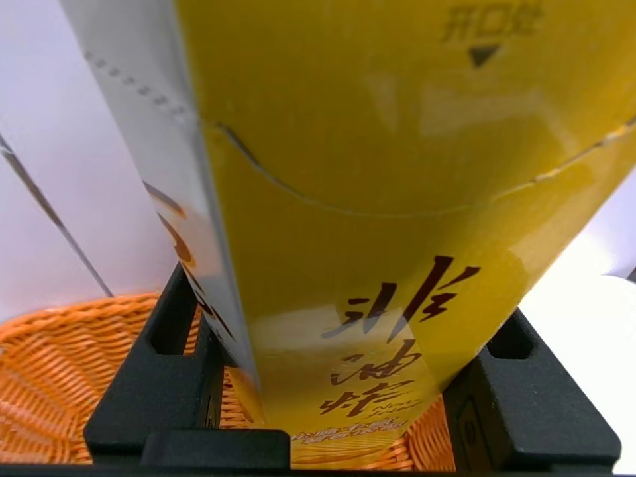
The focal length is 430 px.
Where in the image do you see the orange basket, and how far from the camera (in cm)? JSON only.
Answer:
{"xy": [31, 383], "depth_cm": 26.6}

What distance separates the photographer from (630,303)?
15.45 inches

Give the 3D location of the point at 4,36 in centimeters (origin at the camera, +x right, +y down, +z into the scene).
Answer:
(-12.3, -7.9, 16.0)

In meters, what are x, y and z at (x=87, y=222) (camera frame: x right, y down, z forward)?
(-0.127, -0.009, 0.229)

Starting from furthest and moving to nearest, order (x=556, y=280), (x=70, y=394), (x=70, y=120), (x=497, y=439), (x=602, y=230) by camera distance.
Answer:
(x=556, y=280) → (x=602, y=230) → (x=70, y=394) → (x=70, y=120) → (x=497, y=439)

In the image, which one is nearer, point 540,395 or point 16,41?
point 540,395

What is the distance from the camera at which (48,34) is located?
0.163 m

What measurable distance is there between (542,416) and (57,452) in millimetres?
305

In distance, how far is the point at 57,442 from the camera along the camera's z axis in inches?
10.68

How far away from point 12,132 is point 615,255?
447 mm

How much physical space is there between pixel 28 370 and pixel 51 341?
0.023 metres

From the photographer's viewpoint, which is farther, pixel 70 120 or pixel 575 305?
pixel 575 305

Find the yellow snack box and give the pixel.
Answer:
(362, 219)

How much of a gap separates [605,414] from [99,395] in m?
0.365

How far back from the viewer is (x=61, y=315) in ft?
0.872

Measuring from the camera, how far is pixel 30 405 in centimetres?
26.3

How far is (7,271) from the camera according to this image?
245mm

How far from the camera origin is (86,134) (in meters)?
0.192

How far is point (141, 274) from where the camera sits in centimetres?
26.3
